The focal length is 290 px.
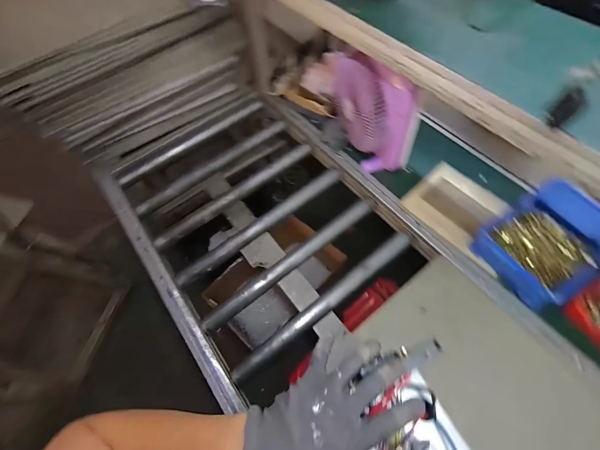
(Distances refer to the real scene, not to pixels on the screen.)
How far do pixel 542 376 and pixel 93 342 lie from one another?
171.7 cm

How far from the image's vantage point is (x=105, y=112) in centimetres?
93.3

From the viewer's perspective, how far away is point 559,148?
0.44m

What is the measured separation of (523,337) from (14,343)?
2.36 metres

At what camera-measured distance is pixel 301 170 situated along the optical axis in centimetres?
158.4

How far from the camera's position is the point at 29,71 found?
2.334 feet

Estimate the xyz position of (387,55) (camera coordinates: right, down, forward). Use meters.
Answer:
(0.178, -0.345, 0.593)

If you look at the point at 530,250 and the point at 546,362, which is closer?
the point at 546,362

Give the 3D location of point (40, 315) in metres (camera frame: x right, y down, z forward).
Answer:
(-1.486, 0.518, 1.658)

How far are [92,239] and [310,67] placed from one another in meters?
1.70

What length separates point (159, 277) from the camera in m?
0.79

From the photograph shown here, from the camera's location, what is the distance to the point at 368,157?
908mm

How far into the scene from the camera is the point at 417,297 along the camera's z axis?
0.72 metres

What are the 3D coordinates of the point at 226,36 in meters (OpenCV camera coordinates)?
(-0.244, -0.622, 0.956)

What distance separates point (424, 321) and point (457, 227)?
0.883 ft

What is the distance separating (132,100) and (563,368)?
139.1 centimetres

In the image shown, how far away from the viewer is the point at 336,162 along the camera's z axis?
96.2 centimetres

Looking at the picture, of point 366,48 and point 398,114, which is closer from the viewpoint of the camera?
point 366,48

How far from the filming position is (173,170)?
5.833 feet

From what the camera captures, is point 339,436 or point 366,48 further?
point 366,48

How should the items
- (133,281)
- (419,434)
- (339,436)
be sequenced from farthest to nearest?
(133,281) > (419,434) > (339,436)

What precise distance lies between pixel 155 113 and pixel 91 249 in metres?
1.27

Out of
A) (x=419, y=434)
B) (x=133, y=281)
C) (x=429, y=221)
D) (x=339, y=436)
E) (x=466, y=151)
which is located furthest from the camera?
(x=133, y=281)
